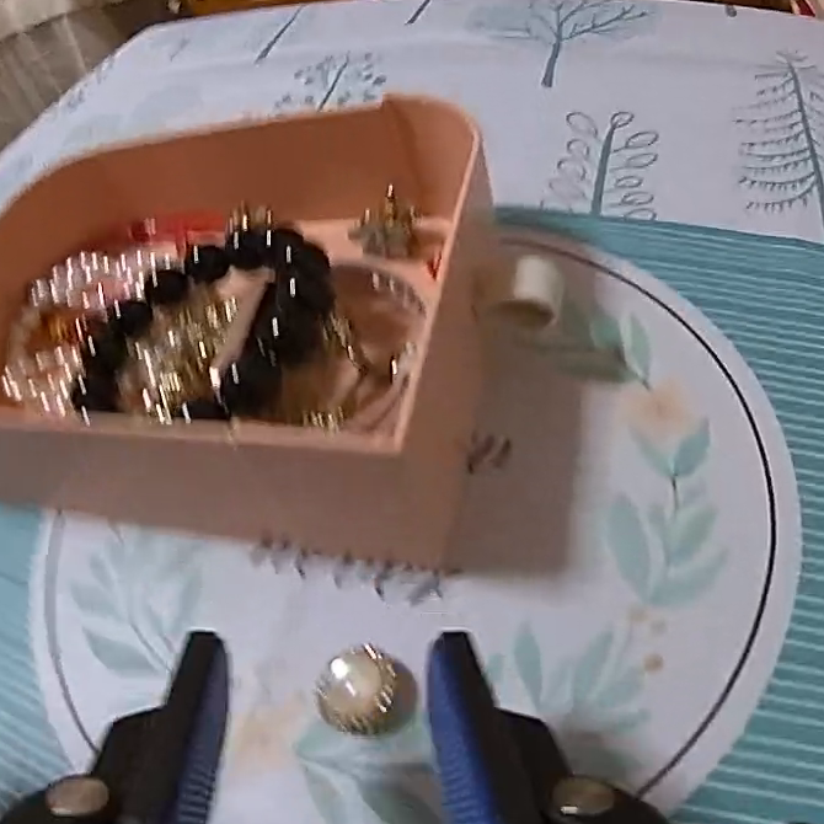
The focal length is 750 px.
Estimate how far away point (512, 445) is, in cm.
18.7
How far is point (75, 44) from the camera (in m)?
1.12
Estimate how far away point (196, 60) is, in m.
0.40
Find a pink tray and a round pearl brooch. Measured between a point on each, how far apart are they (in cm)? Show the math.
Pink tray: at (199, 458), depth ~ 16.1 cm
Round pearl brooch: at (368, 689), depth ~ 15.8 cm
Gap in the image plane ~ 6.2 cm
Depth gap = 16.1 - 15.8 = 0.3 cm
Distance = sqrt(gap in the image plane**2 + depth gap**2) = sqrt(6.2**2 + 0.3**2) = 6.2 cm
